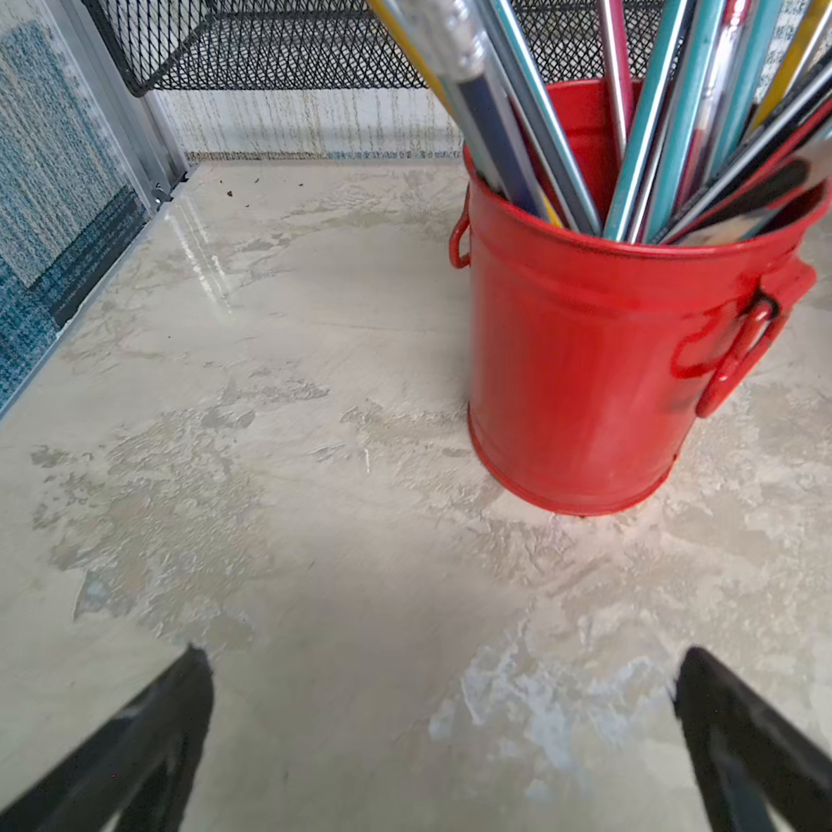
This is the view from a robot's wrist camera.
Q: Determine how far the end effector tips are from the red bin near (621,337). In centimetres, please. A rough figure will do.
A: The gap from the gripper tips to the red bin near (621,337) is around 8 cm.
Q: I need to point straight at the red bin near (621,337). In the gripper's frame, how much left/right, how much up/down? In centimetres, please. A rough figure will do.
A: In the tool frame, pointing the fingers straight at the red bin near (621,337) calls for a shift of 5 cm to the right and 5 cm up.
